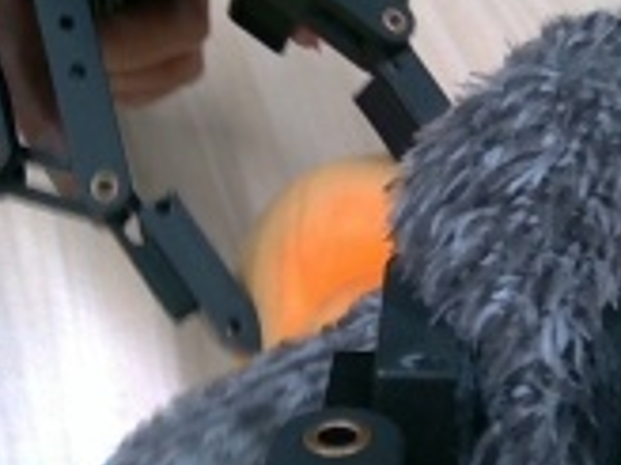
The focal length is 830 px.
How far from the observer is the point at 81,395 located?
25.1 centimetres

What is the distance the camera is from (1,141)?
163 mm

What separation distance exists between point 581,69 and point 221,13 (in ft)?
0.89

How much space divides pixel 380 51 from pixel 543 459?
0.13m

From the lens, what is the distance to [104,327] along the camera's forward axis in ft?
0.86

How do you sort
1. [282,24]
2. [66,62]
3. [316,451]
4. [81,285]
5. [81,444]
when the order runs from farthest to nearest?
[81,285], [81,444], [282,24], [66,62], [316,451]

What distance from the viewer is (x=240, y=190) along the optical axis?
0.29m

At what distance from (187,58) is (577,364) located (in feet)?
0.58

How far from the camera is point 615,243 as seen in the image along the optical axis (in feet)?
0.27

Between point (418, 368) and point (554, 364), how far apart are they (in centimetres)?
1.3

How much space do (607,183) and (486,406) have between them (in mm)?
27

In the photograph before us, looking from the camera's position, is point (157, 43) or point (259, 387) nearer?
point (259, 387)

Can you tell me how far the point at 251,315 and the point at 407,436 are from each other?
91 millimetres

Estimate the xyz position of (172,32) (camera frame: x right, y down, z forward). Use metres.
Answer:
(-0.034, -0.051, 0.215)

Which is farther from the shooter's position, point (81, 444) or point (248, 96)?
point (248, 96)

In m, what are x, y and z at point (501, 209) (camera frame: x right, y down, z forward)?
(0.020, -0.002, 0.084)

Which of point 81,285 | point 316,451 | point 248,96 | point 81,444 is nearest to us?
point 316,451

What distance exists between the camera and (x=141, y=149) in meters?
0.30

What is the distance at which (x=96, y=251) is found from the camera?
0.917 feet

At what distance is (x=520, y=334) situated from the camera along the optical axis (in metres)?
0.08

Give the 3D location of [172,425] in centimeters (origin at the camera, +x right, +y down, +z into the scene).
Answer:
(-1.6, 2.2, 9.8)

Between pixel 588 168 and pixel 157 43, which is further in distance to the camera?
pixel 157 43

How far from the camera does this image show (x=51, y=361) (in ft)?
0.85
